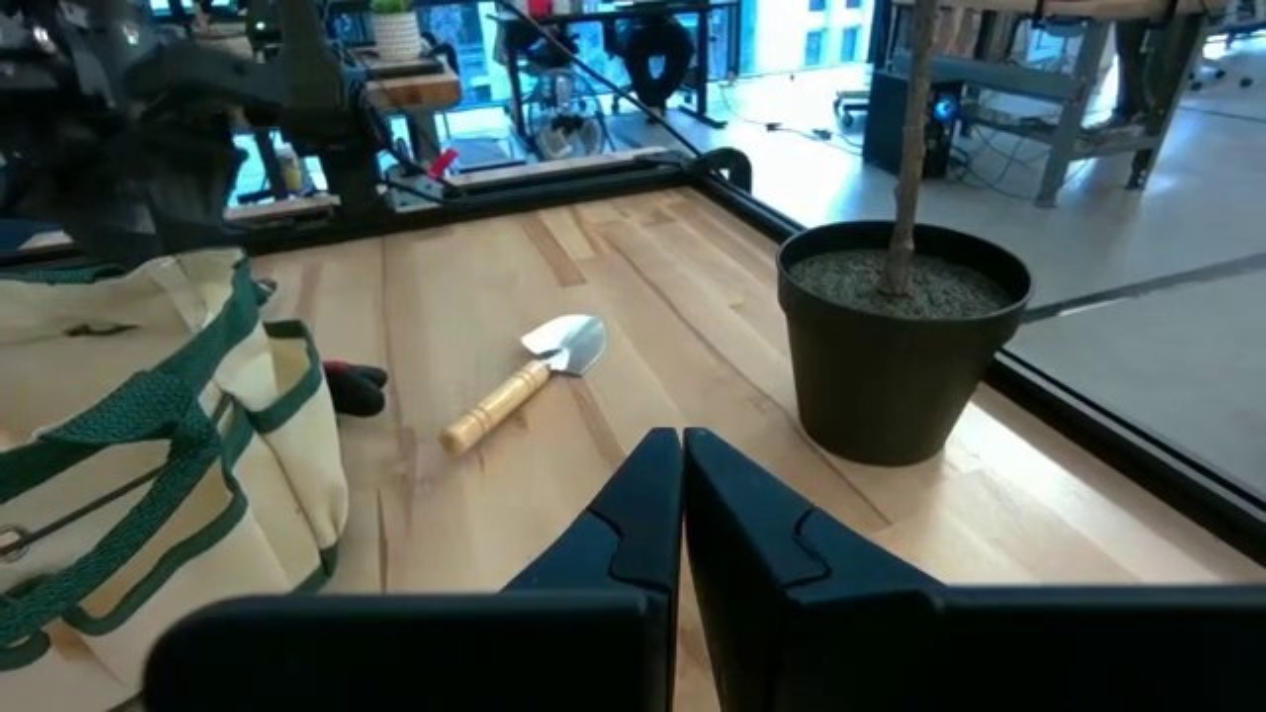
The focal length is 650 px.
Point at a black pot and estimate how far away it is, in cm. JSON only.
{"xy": [901, 339], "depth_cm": 28.7}
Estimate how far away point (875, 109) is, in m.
3.333
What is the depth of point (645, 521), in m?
0.072
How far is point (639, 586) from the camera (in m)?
0.059
